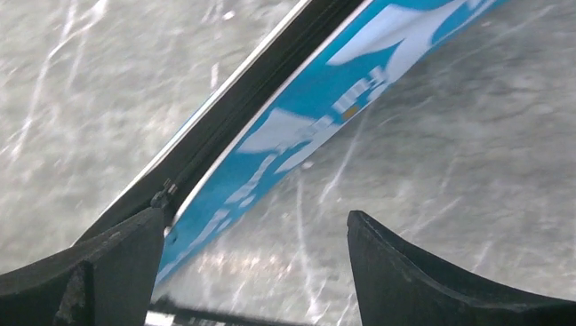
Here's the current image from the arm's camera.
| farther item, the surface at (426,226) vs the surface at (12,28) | the surface at (12,28) |
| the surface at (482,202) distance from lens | 11.9 inches |
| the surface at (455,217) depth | 12.0 inches |
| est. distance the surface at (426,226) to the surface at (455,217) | 0.9 inches |
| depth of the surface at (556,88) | 11.6 inches |
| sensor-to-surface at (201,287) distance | 13.1 inches |
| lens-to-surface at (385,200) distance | 12.3 inches |
